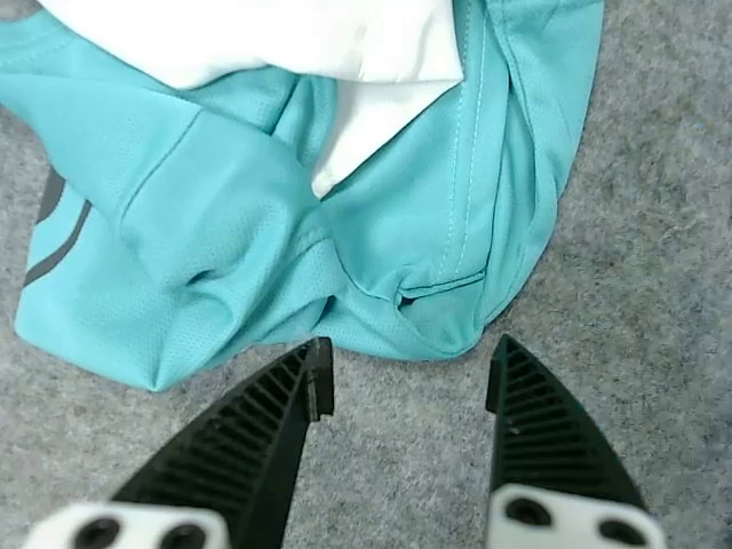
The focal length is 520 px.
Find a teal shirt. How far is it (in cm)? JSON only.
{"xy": [287, 229], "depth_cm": 14.9}
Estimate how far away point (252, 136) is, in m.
0.148
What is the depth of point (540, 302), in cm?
19.3
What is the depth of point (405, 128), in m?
0.176
